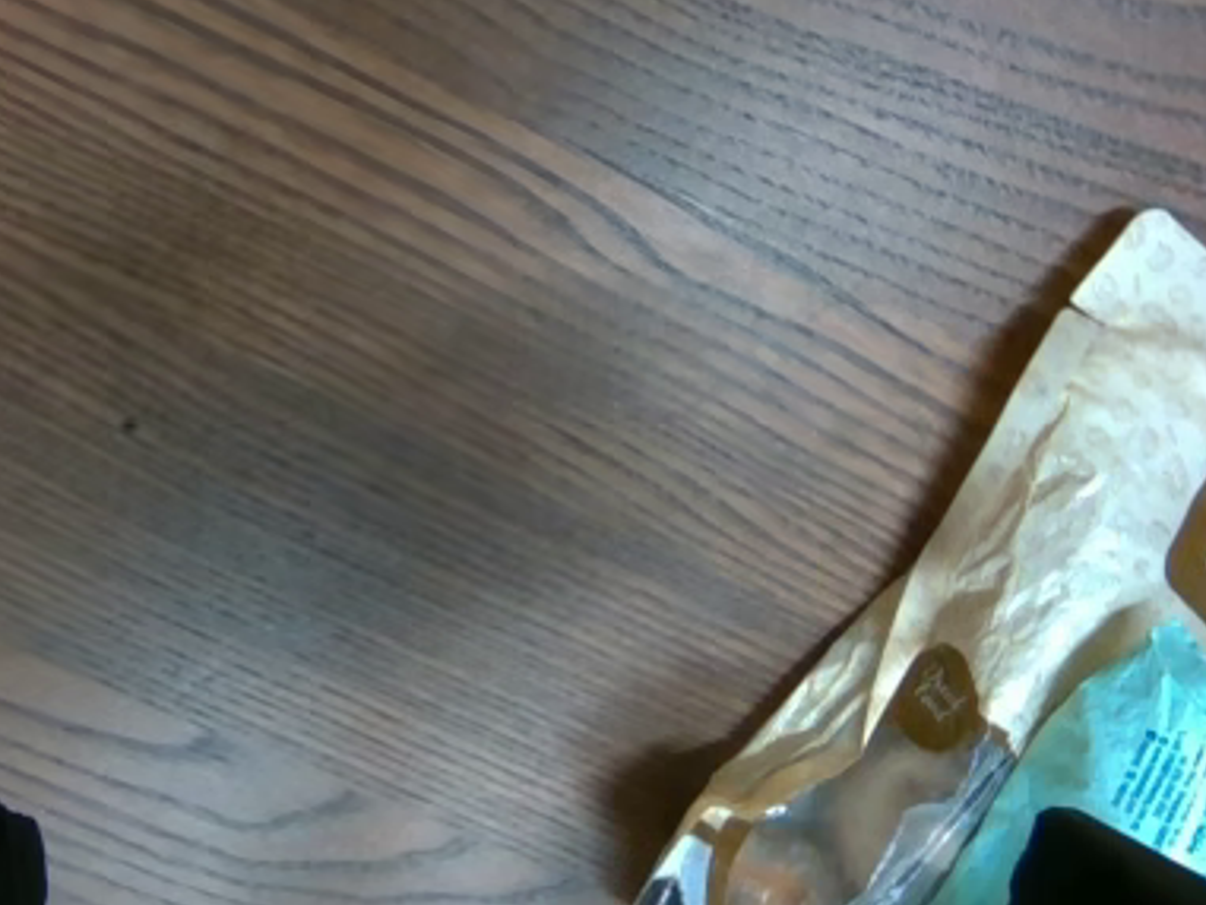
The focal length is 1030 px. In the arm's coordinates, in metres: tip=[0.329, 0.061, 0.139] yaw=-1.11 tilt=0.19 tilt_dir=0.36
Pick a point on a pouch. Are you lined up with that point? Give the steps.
Pouch: pixel (1084, 520)
Where the gripper would land: (498, 471)
Error right in the image ≈ 0.118 m
Error up in the image ≈ -0.001 m
Image right, in the arm's axes = (cos(yaw), sin(yaw)) = (cos(-1.11), sin(-1.11)) = (0.445, -0.896)
Image up, in the arm's axes = (-sin(yaw), cos(yaw)) = (0.896, 0.445)
Move = error right × image right + error up × image up = 0.118 × (0.445, -0.896) + (-0.001) × (0.896, 0.445) = (0.052, -0.106) m
New position = tip + move = (0.329, 0.061) + (0.052, -0.106) = (0.381, -0.045) m
Length of the move = √(0.052² + (-0.106)²) = 0.118 m
Lined up (within 0.02 m)? 0.118 ≥ 0.02, so no
